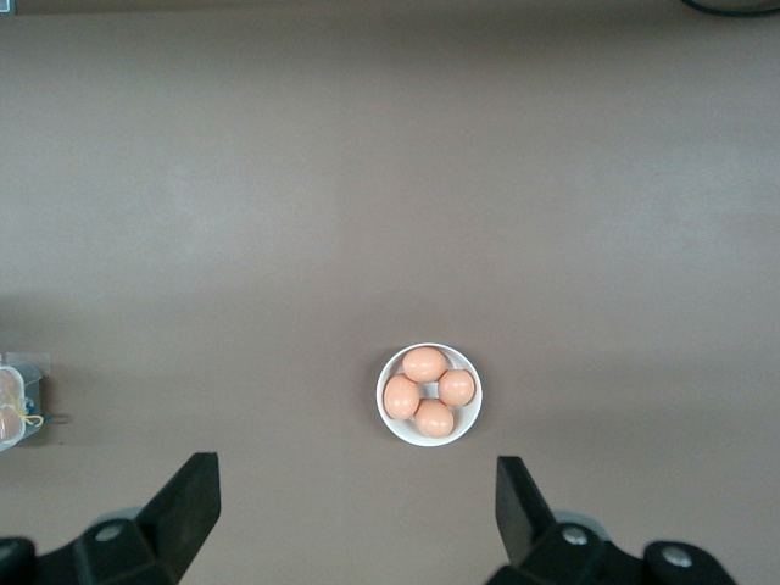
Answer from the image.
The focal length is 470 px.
Does the ray from the fingers go within 5 cm of the topmost egg located at (423,362)? (yes/no)
Answer:
no
Looking down from my wrist, is the white bowl located at (405,429) off to my left? (yes/no)
Answer:
no
whats the distance gripper tips -> the orange-brown egg located at (434,419)
In centimetres, please. Just the number.
Answer:
37.6
How far must the jaws travel forward to reach the level of the topmost egg located at (423,362), in centimetres? Just the number.
Answer:
35.9
